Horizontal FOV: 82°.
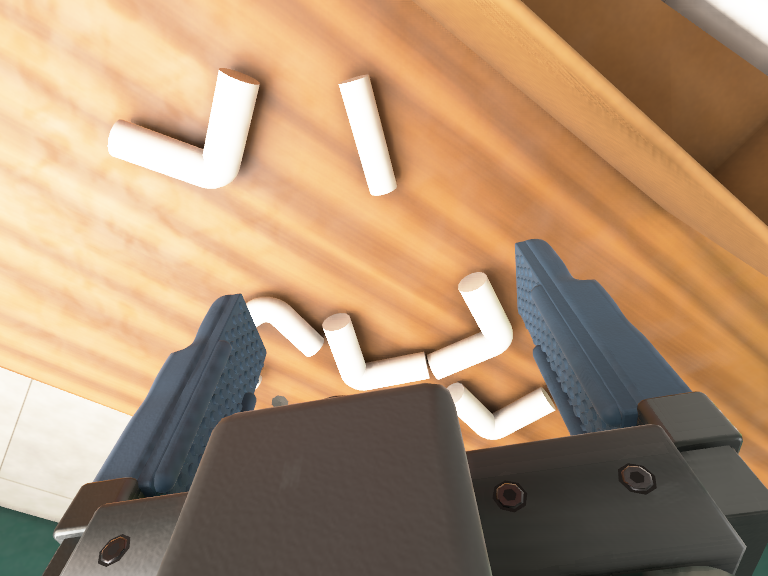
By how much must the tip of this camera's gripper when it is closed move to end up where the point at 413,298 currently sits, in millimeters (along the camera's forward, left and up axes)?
(298, -31, -6)

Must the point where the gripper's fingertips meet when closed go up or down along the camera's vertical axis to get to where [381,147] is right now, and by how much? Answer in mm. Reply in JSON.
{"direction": "up", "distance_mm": 118}

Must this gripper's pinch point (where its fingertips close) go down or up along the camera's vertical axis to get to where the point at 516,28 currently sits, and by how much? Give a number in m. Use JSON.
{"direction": "up", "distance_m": 0.093}

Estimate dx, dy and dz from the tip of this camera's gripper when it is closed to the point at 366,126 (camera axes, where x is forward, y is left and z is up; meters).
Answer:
(0.185, 0.013, 0.130)

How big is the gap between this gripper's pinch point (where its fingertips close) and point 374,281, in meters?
0.287

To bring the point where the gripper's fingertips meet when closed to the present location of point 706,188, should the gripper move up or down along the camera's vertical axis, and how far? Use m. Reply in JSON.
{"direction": "up", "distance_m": 0.043}

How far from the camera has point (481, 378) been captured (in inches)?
20.38

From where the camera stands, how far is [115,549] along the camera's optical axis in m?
0.068

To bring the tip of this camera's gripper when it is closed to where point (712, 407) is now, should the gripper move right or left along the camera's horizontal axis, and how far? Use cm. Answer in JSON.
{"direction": "right", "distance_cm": 5.9}

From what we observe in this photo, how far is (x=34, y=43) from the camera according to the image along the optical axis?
32.9cm

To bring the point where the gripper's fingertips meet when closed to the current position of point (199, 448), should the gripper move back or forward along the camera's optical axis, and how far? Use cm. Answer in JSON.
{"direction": "back", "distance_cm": 4.7}

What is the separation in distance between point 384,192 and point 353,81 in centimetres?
8.8

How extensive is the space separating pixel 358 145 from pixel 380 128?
0.022m

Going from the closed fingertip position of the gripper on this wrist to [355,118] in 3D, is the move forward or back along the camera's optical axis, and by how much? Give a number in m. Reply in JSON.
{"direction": "forward", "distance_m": 0.183}

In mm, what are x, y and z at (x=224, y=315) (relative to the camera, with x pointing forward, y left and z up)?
(143, 52, -9)

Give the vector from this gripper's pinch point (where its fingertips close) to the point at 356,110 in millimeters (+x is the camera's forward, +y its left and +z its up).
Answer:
(179, 20, 140)

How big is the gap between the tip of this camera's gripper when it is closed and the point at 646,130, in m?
0.113

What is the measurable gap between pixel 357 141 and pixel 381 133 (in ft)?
0.066

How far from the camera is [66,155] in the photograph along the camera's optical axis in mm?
372

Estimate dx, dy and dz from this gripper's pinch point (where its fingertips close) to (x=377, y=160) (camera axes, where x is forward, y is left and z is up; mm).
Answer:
(199, 5, 108)
